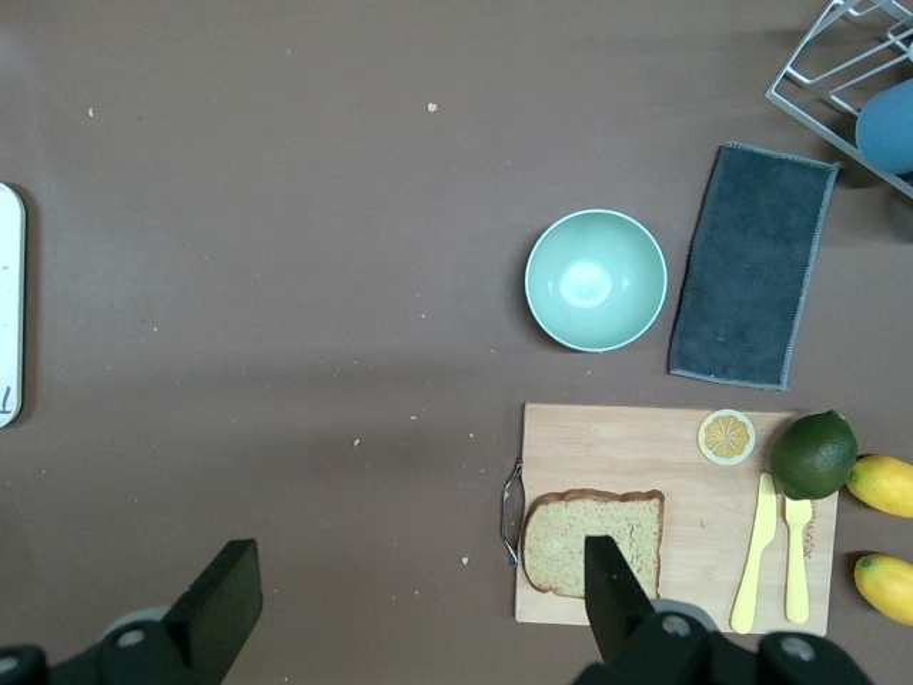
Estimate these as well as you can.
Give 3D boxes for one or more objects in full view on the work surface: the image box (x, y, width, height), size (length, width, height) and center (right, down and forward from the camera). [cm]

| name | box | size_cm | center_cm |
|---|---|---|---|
| teal bowl | [525, 210, 143, 142] | [13.0, 12.9, 4.2] | [13.3, -6.0, 54.2] |

